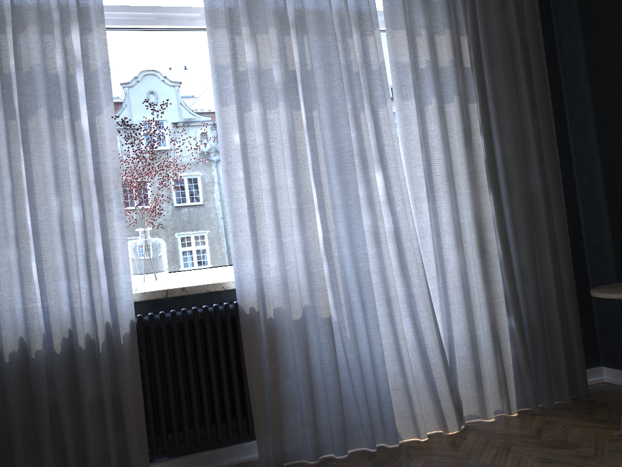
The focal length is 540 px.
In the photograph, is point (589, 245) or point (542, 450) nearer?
point (542, 450)

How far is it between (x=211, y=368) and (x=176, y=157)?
1.03 meters

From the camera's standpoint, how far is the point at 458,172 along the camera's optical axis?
2693 millimetres

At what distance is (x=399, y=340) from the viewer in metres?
2.49

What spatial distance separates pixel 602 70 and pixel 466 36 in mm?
773

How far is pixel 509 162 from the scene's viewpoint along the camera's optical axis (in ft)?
9.21

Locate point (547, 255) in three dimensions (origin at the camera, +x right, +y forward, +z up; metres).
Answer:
(1.23, 2.79, -0.07)

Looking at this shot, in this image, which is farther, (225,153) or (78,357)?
(225,153)

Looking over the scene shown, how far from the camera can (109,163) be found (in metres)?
2.25

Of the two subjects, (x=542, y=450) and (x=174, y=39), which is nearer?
(x=542, y=450)

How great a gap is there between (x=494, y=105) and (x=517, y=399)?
5.01 feet

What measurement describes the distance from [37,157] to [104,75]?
45 cm

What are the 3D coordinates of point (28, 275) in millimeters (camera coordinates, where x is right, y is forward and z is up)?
(-1110, 2114, -130)

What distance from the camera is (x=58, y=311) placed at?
2.16m

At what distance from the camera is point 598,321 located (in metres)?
3.10

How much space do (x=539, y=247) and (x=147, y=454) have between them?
2.14 metres

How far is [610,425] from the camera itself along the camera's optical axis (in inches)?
94.2

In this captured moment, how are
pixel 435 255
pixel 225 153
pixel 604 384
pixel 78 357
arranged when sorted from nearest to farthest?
pixel 78 357 < pixel 225 153 < pixel 435 255 < pixel 604 384

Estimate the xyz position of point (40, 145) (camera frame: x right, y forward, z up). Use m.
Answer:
(-1.10, 2.19, 0.39)

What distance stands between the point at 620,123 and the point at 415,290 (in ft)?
4.72

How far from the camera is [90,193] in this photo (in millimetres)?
2243

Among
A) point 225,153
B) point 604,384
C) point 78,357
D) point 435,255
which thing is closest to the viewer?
point 78,357

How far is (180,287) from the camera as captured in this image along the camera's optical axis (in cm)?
244
